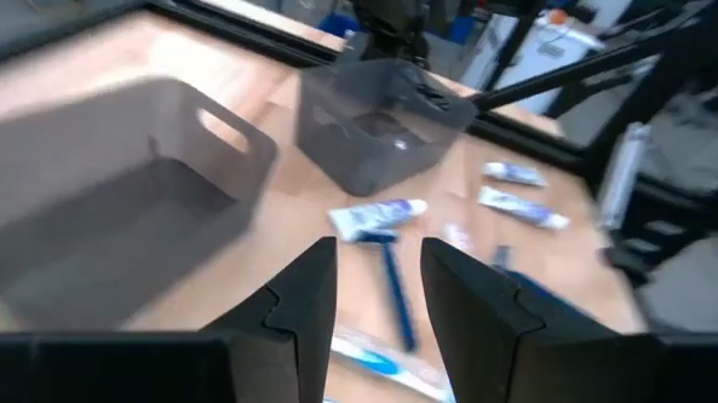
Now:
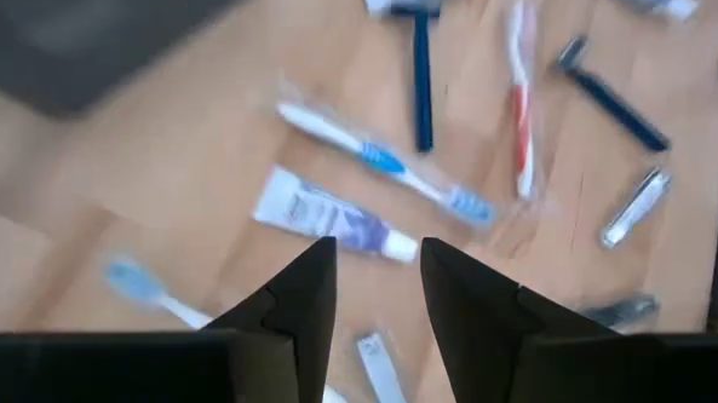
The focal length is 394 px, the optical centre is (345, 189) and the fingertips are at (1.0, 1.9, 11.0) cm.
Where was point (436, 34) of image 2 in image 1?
[399, 251]
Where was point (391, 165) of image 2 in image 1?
[387, 367]
